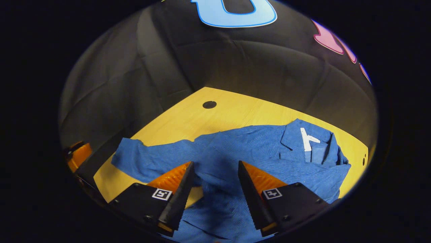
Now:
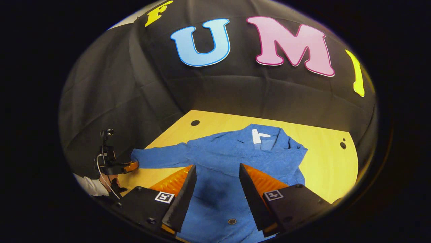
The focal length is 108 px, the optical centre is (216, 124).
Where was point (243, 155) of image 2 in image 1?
[293, 172]
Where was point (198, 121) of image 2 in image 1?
[215, 103]
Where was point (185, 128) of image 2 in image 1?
[194, 110]
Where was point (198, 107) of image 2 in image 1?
[216, 84]
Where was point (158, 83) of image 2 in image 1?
[164, 53]
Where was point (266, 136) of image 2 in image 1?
[316, 141]
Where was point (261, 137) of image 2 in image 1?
[311, 143]
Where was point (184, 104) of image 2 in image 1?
[196, 79]
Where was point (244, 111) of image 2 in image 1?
[283, 99]
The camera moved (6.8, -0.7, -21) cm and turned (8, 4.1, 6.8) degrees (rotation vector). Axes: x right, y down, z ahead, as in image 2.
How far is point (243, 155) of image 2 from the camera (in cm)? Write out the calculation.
Same point in image 1: (293, 172)
Lens distortion: too large to triangulate
Depth by eye ≈ 37.2 cm
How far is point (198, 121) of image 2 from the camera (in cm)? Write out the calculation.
Same point in image 1: (215, 103)
Lens distortion: small
Corrected for the turn = (215, 103) rotated by (-8, -4.1, -6.8) degrees = (206, 119)
Shift in x = 206 - 198 = 8 px, too small to triangulate
Depth by eye ≈ 63.4 cm
